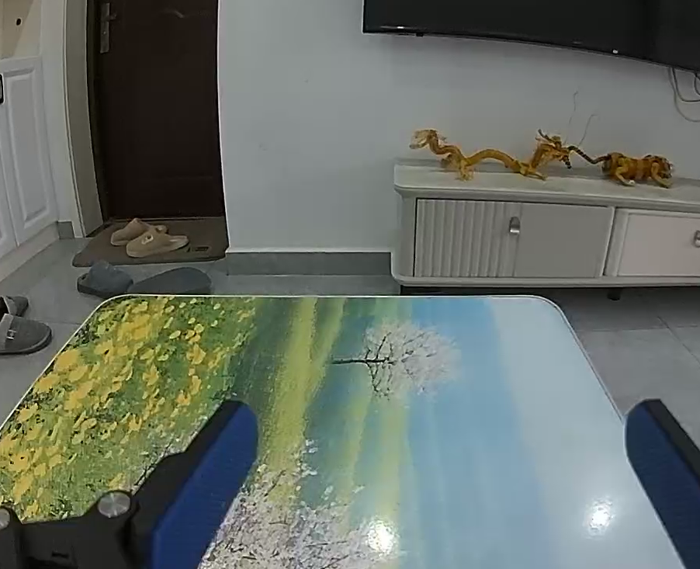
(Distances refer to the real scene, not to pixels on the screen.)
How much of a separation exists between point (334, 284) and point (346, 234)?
0.174 m

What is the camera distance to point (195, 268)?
177.5 centimetres

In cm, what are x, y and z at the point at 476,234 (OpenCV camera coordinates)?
(34.2, -13.8, 126.2)

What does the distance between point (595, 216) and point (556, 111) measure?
0.399 m

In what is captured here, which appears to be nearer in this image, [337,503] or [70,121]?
[337,503]

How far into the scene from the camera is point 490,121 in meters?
1.400

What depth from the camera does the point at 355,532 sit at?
0.940 ft

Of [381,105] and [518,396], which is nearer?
[518,396]

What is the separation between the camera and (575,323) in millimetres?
1325

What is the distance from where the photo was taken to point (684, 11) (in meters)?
1.075

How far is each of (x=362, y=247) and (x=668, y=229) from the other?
3.320 feet

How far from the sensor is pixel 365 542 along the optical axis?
278mm

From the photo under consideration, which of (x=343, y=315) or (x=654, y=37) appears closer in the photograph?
(x=343, y=315)

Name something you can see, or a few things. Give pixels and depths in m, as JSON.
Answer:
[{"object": "table", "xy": [326, 405], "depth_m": 0.403}, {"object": "dark door", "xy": [163, 40], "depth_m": 1.947}]

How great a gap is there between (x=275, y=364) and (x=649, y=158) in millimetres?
1397

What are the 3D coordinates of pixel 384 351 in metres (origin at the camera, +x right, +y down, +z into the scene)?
(0.034, 0.066, 0.472)

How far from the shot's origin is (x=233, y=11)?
132.7 cm

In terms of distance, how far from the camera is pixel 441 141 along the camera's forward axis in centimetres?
131.4
